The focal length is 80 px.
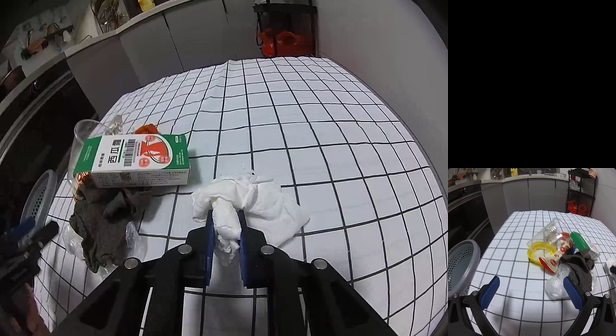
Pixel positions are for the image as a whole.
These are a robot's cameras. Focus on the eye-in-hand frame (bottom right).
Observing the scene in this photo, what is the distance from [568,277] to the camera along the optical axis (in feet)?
0.335

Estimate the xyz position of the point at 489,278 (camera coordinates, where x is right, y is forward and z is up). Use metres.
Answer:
(-0.108, 0.171, -0.065)

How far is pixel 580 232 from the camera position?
0.290 meters

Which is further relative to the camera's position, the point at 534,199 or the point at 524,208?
the point at 524,208

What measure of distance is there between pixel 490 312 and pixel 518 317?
62 mm

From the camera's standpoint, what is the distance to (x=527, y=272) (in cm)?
18.2

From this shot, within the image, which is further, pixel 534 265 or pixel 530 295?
pixel 534 265

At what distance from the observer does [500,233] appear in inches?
12.04

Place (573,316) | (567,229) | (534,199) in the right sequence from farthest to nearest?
(534,199)
(567,229)
(573,316)

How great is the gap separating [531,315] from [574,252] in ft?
0.623

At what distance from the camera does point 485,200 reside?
528mm

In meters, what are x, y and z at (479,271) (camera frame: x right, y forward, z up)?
(-0.150, 0.183, -0.054)

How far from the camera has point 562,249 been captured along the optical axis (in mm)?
155

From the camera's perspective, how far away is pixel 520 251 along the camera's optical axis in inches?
9.00

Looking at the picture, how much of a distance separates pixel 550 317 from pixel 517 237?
25.7 centimetres

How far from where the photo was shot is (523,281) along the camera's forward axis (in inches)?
6.52

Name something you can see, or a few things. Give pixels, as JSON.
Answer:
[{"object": "grey bin", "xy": [459, 267]}]

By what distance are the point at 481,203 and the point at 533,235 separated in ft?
2.011
